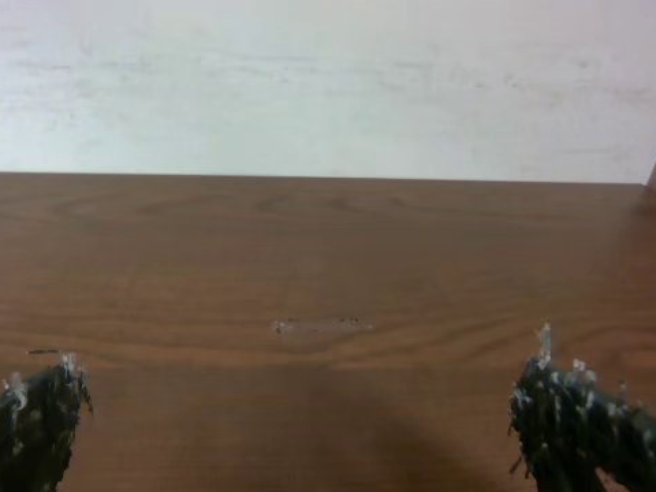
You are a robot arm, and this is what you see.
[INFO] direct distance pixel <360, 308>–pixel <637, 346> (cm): 22.3
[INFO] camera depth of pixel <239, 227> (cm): 49.0
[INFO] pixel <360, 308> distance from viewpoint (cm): 38.9
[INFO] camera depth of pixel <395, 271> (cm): 44.2
